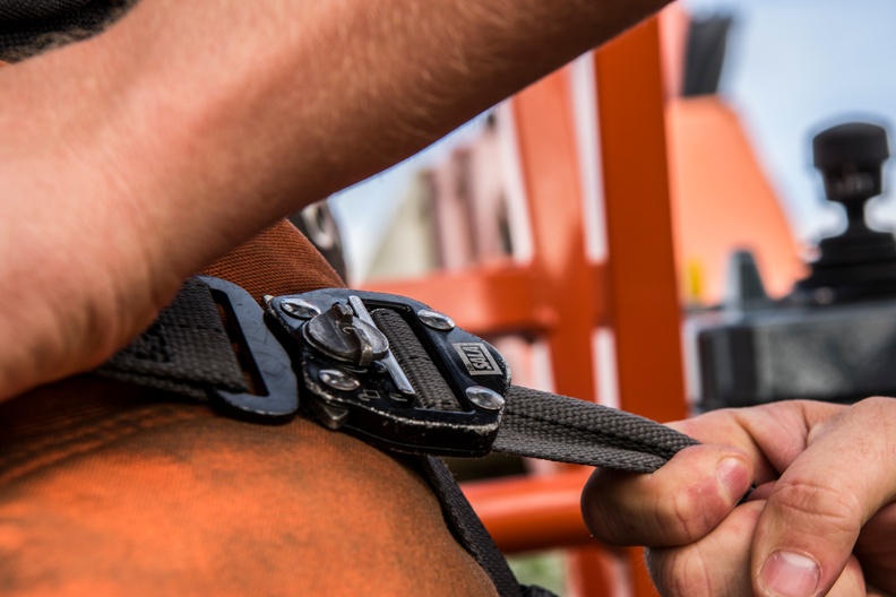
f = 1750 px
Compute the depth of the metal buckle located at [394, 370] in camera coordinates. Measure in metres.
0.49 meters

